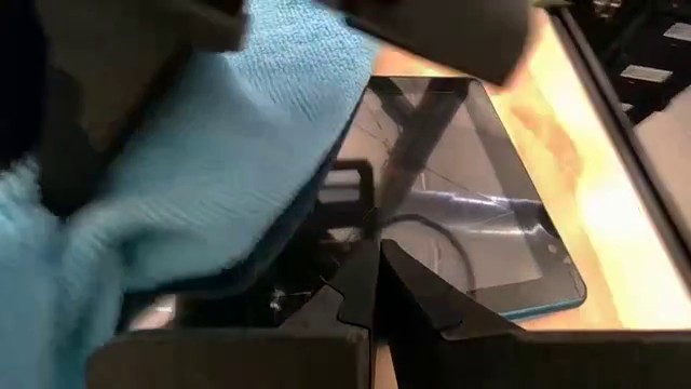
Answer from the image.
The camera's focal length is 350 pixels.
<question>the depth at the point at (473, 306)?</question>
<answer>about 0.066 m</answer>
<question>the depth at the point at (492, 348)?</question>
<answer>about 0.040 m</answer>
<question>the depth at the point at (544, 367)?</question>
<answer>about 0.035 m</answer>
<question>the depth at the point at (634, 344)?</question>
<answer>about 0.035 m</answer>
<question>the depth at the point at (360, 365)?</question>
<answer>about 0.036 m</answer>
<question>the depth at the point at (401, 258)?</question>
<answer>about 0.092 m</answer>
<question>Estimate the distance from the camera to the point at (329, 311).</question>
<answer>about 0.064 m</answer>
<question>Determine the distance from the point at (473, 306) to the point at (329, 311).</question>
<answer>about 0.027 m</answer>
